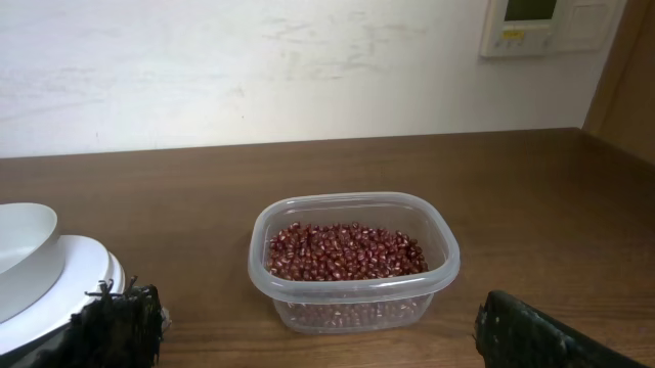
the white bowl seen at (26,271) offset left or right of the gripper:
21.9 centimeters left.
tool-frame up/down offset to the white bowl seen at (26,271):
8.7 centimeters down.
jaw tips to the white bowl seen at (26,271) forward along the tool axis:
11.9 centimeters.
